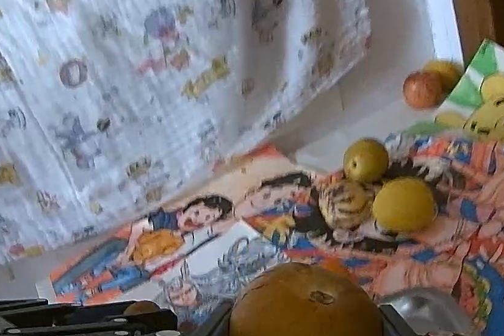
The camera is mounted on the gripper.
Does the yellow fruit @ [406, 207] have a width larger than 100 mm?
No

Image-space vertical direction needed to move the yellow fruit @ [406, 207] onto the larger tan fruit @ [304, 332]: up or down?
Down

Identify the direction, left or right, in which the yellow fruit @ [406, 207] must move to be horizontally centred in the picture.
Left

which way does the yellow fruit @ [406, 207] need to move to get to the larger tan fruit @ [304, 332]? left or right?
Left

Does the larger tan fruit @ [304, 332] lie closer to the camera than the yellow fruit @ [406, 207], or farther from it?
Closer

